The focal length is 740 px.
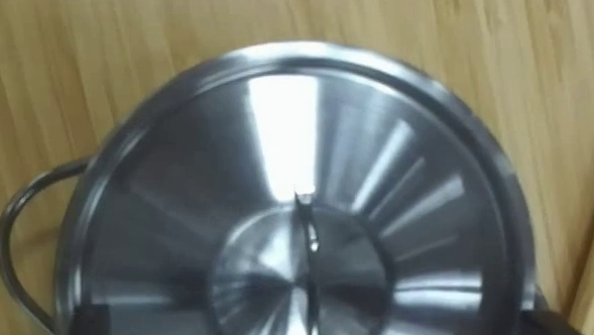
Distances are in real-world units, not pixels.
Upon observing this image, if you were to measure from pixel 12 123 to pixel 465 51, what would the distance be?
0.15 m

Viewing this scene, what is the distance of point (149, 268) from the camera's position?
0.571 feet

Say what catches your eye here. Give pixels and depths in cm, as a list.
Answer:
- lid (179, 180): 17.6 cm

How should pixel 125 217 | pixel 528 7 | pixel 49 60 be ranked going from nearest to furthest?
pixel 125 217, pixel 49 60, pixel 528 7

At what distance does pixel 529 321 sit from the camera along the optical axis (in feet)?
0.53

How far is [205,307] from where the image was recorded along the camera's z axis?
0.578 feet

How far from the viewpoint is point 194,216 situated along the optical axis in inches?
6.94

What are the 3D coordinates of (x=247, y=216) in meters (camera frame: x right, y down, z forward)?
(-0.012, 0.012, 0.178)

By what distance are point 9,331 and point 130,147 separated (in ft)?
0.31

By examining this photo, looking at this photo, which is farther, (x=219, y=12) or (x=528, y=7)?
(x=528, y=7)

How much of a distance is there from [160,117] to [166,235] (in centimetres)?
2.8

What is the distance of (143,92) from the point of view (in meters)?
0.23

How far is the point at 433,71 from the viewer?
250 mm

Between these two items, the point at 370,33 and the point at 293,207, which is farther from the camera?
the point at 370,33

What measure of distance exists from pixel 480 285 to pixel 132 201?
0.09 metres

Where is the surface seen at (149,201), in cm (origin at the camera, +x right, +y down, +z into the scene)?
(-3.5, 0.8, 17.4)

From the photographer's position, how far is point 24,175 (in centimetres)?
22.6

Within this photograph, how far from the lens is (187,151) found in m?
0.18
